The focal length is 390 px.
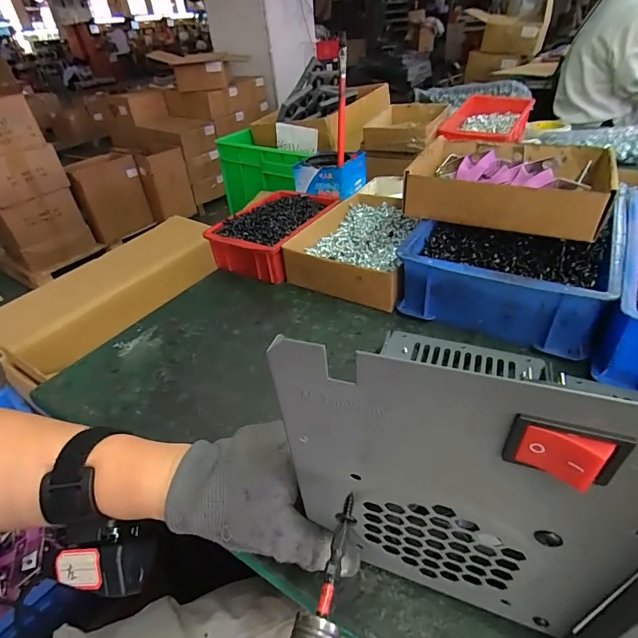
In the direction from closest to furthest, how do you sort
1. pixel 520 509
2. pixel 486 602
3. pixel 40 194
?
pixel 520 509 < pixel 486 602 < pixel 40 194

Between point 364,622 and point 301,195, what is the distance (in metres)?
0.585

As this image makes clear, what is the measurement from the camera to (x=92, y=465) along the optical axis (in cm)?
25.0

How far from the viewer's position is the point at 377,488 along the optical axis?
0.185m

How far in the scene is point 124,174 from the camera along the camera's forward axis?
247.2 centimetres

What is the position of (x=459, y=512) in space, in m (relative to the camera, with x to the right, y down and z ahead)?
(0.062, 0.085, 0.171)

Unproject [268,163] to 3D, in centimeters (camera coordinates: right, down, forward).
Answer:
(-13.9, -42.7, 106.6)

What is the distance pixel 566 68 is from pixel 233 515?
220.9 centimetres

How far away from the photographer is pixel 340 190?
64.8 centimetres

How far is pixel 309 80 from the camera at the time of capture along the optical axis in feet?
4.466

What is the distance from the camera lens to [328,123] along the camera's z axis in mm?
1104

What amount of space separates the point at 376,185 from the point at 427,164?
0.720 ft

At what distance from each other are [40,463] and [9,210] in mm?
2383

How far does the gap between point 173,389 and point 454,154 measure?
50.9 cm

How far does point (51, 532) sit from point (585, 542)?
0.661 metres

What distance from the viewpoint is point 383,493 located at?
18.6 centimetres

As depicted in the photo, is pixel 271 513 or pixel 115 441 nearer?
pixel 271 513

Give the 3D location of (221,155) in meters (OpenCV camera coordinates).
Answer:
(-0.288, -0.481, 1.149)

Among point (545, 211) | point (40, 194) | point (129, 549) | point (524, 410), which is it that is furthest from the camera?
point (40, 194)

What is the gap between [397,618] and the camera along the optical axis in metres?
0.235

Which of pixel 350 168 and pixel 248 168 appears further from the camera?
pixel 248 168

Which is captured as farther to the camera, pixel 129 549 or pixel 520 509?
pixel 129 549

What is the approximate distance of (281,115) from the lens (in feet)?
3.923
